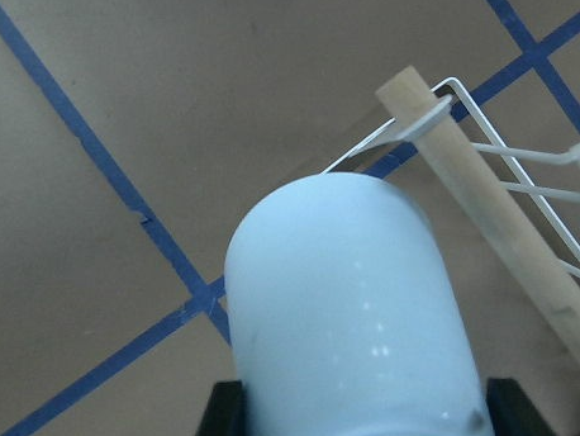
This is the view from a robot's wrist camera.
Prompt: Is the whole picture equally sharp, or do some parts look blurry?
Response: Some parts look blurry, such as the dark gripper tips at the bottom edge.

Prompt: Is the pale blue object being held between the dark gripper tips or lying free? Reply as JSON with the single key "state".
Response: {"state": "held"}

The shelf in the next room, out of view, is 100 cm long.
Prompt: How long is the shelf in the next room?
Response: The shelf in the next room is 100 cm long.

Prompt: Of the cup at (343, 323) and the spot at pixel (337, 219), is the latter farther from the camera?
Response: Yes

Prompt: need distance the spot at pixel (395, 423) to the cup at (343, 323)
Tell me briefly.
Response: Around 2.6 centimetres, point to point.

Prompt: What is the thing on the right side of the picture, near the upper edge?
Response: It's a white wire rack with a round wooden bar.

